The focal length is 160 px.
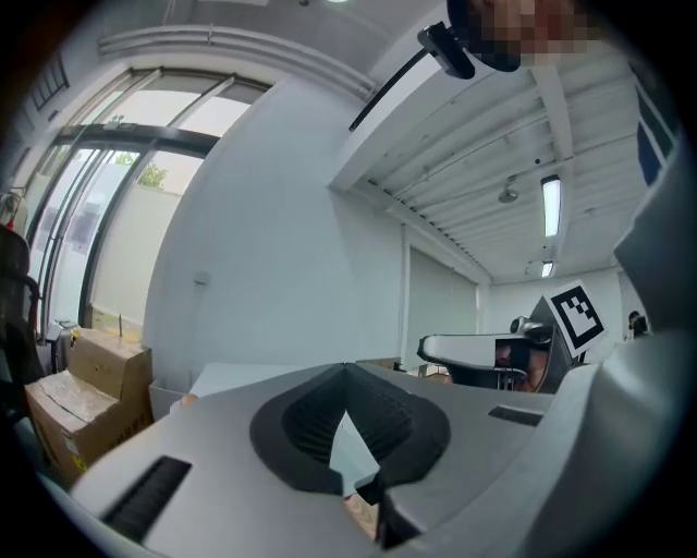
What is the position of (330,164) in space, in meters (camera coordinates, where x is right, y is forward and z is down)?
(-0.203, 1.643, -1.308)

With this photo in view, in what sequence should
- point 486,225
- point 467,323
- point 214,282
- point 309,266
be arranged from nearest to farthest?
point 214,282
point 309,266
point 486,225
point 467,323

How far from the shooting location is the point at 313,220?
1430 mm

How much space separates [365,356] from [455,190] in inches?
84.79

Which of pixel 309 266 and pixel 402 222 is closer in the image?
pixel 309 266

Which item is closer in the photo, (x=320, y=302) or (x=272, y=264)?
(x=272, y=264)

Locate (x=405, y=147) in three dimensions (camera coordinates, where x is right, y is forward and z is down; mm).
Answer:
(543, 1273, -1249)

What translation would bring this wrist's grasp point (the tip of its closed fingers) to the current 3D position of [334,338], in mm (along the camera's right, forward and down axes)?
(-125, 1269, 462)

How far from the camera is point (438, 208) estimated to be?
2.034 m

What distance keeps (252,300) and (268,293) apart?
5.00 inches

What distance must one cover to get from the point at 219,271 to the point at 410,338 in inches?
91.91

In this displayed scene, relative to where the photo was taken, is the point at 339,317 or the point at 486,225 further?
the point at 486,225

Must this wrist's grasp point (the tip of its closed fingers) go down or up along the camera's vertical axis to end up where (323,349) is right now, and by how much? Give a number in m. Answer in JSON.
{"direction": "down", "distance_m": 0.535}

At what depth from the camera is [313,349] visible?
125.9 centimetres

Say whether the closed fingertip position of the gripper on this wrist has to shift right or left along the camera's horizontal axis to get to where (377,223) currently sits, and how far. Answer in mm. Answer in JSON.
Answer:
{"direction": "right", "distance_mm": 333}

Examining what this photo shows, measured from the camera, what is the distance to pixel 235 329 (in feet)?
3.246

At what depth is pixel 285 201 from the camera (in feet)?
4.314

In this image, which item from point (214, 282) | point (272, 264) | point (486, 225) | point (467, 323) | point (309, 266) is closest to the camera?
point (214, 282)

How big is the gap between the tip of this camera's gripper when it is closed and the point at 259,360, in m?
1.250

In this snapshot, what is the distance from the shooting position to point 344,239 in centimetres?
158.6

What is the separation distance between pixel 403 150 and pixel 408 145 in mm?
80

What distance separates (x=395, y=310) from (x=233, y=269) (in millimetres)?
1631

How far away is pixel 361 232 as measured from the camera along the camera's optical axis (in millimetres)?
1713

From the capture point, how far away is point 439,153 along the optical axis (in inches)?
48.82

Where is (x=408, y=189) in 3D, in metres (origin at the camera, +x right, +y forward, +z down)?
(0.717, 1.747, -1.068)

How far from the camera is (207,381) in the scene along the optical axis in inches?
21.36

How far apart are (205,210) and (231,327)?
890 millimetres
